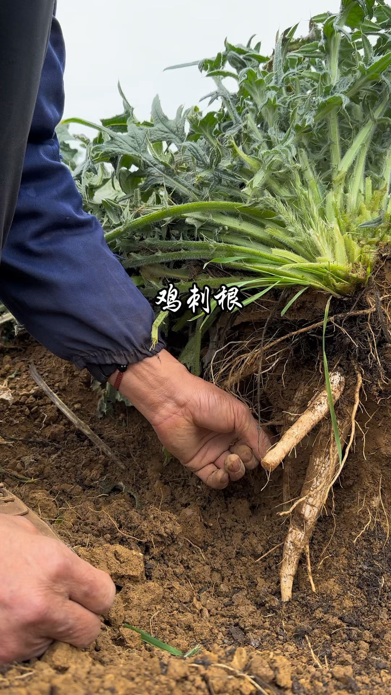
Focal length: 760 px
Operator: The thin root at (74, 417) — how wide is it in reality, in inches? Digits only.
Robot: 0.3
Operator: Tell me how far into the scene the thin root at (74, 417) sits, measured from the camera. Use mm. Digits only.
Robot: 737
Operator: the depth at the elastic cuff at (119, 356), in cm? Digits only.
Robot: 62.5
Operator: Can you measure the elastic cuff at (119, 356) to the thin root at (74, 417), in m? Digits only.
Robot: 0.138
